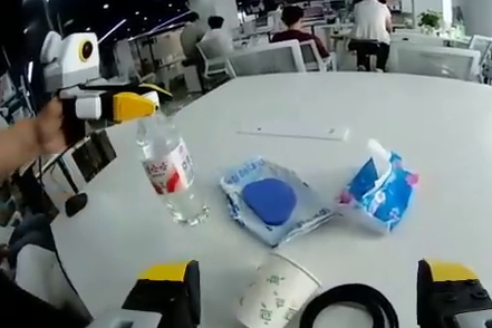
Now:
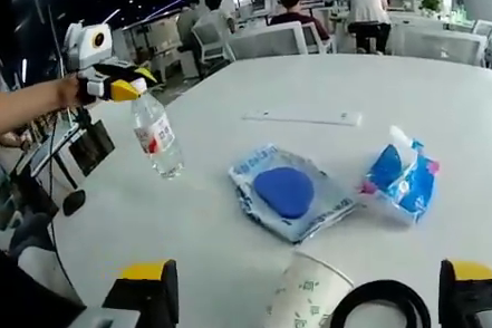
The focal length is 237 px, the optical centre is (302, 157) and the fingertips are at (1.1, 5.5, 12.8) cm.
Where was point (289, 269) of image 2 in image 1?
[261, 266]
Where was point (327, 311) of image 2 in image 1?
[293, 306]
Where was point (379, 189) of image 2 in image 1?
[355, 199]
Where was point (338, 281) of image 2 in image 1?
[304, 279]
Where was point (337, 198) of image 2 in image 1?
[316, 207]
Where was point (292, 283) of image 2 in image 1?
[262, 278]
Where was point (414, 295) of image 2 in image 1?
[382, 298]
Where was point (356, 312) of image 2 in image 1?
[325, 313]
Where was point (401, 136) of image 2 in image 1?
[379, 149]
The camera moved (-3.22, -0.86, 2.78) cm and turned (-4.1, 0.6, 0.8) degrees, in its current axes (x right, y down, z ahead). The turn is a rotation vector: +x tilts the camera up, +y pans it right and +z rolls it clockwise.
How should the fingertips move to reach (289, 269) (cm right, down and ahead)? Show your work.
Same point in image 1: (261, 266)
Lens distortion: too large to triangulate
Estimated depth ~ 20.9 cm
Right of the camera ~ -1.2 cm
Down from the camera ~ 10.7 cm
Offset = (right, down, depth) - fingertips = (-1.2, 10.7, 20.9) - (1.1, 5.5, 12.8) = (-2.3, 5.2, 8.1) cm
Between the fingers? no
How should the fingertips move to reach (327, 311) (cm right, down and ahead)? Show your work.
Same point in image 1: (293, 306)
Lens distortion: too large to triangulate
Estimated depth ~ 18.5 cm
Right of the camera ~ 2.3 cm
Down from the camera ~ 14.3 cm
Offset = (right, down, depth) - fingertips = (2.3, 14.3, 18.5) - (1.1, 5.5, 12.8) = (1.2, 8.8, 5.7) cm
Between the fingers? no
